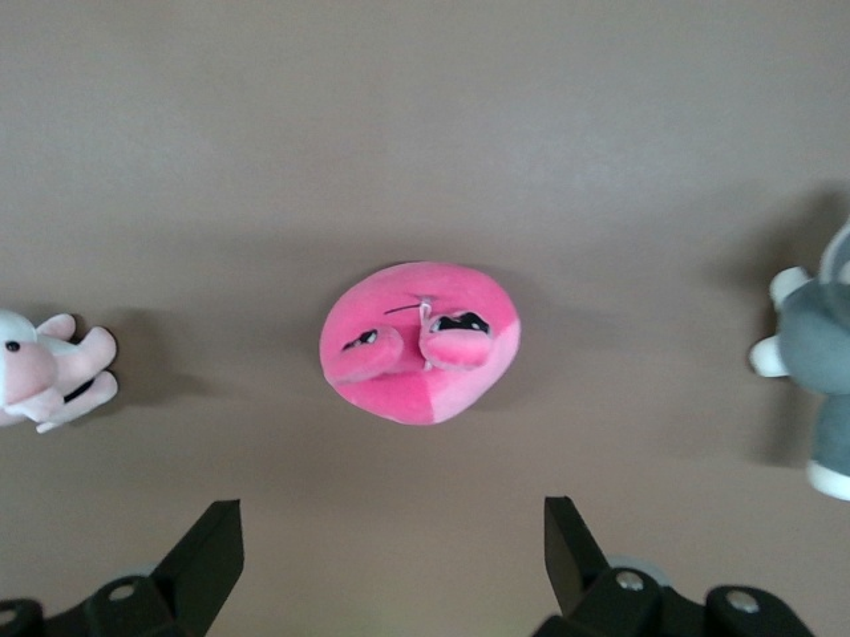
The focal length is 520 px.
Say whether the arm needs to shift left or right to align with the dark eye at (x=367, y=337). Left, that's it.
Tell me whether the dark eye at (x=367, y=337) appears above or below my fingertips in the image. The dark eye at (x=367, y=337) appears above the fingertips in the image.
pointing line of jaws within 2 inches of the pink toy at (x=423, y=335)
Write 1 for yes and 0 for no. 1
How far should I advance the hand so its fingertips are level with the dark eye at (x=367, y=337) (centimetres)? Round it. About 24 centimetres.
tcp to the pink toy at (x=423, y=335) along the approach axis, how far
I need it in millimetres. Around 225 millimetres forward.
